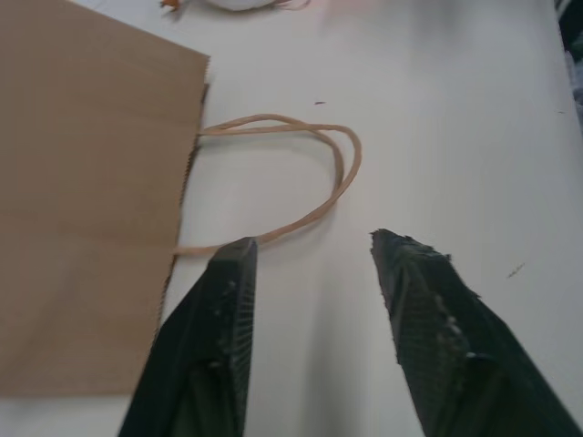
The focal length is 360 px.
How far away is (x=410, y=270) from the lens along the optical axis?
0.251 feet

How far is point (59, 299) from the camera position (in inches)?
5.80

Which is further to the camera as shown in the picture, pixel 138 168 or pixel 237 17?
pixel 237 17

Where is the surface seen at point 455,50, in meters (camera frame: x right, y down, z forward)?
(0.125, -0.129, 0.270)

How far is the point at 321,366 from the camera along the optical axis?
5.97 inches

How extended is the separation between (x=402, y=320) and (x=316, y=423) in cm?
8.3

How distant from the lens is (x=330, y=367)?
15.1cm

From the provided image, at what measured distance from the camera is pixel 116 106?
0.194 metres

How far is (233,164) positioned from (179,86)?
0.058m

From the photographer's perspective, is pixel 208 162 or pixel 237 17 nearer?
pixel 208 162

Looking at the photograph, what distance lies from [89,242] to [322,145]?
0.135 meters

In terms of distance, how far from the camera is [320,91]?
0.244 metres

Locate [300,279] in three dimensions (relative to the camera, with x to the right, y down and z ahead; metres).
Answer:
(0.004, 0.028, 0.173)

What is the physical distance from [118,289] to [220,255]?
100 mm

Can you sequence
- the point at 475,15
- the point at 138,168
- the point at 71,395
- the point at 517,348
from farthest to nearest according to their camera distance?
1. the point at 475,15
2. the point at 138,168
3. the point at 71,395
4. the point at 517,348

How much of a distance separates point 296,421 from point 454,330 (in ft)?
0.338

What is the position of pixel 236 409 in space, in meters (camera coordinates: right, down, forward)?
(-0.010, 0.036, 0.068)

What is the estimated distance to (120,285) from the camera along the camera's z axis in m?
0.161

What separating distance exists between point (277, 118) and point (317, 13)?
0.137 meters

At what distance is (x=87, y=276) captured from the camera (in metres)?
0.156

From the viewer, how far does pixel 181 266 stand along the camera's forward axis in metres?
0.180

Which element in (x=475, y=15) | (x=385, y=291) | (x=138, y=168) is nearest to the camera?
(x=385, y=291)

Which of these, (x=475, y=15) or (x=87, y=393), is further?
(x=475, y=15)
